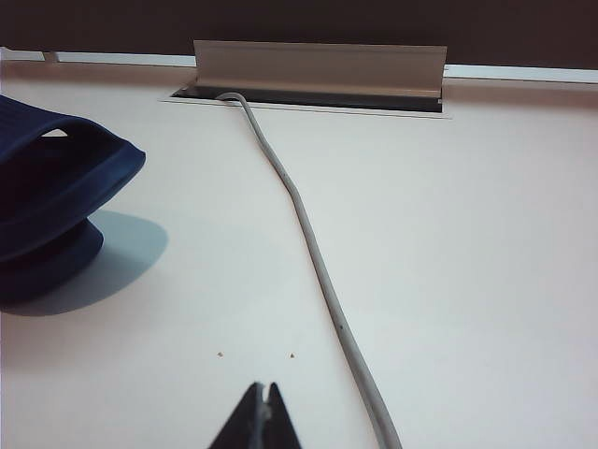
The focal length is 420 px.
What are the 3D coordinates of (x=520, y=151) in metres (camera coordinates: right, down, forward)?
(0.220, -0.073, 0.434)

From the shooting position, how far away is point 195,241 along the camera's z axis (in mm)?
333

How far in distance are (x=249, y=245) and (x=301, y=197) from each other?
0.08 metres

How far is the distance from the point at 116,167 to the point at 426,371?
0.687 ft

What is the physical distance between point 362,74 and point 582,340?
464mm

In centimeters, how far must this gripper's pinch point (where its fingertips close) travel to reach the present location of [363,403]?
14.0

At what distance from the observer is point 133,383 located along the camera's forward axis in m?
0.23

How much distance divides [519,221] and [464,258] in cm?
6.9

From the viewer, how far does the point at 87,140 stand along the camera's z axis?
0.29 meters

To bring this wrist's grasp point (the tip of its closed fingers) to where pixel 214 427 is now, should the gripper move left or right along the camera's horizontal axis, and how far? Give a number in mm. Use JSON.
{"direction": "left", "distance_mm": 35}

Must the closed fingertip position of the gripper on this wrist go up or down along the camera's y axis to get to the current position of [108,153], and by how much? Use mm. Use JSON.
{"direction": "up", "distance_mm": 79}

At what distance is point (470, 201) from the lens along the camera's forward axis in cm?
36.4

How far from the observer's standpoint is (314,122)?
51.9 centimetres

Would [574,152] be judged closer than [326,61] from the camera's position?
Yes

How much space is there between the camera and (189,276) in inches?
11.83

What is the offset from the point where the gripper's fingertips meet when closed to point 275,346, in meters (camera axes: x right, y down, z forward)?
(-0.008, 0.035, 0.153)

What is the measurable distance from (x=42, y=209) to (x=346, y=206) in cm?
22.4

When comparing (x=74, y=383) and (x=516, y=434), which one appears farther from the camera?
(x=74, y=383)

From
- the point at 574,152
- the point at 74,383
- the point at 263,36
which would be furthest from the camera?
the point at 263,36

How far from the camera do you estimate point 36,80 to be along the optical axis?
690mm

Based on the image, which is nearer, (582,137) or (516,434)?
(516,434)

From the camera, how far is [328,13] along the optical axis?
0.60 metres

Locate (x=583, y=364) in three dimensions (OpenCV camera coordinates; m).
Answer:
(0.151, 0.076, 0.230)

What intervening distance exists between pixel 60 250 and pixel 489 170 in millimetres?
366

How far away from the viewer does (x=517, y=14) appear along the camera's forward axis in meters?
0.54

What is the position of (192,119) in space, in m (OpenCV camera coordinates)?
(-0.141, -0.131, 0.538)

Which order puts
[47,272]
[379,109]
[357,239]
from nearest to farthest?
[47,272] < [357,239] < [379,109]
